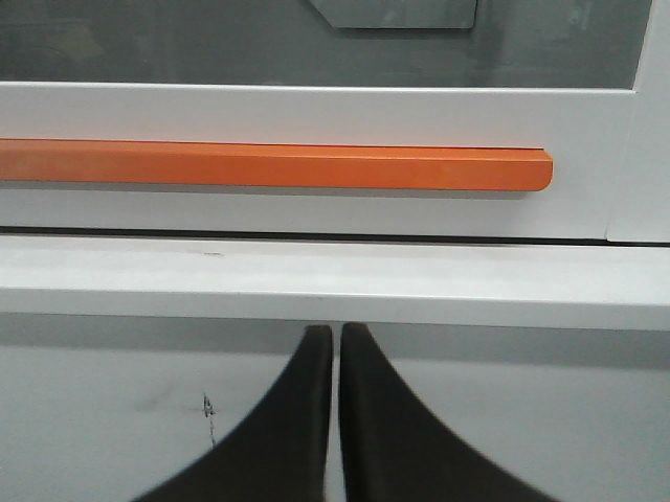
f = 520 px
- What distance is there between the spot at (517, 130) and the spot at (448, 476) in cm?
- approx. 31.2 cm
- What depth does the camera see the spot at (448, 476) at in cm?
- approx. 6.5 cm
- Checking: how far is the spot at (646, 448) from the spot at (594, 414) in cm?
- approx. 5.4 cm
- What's the distance from my viewpoint to the spot at (612, 347) in cm?
- approx. 35.2 cm
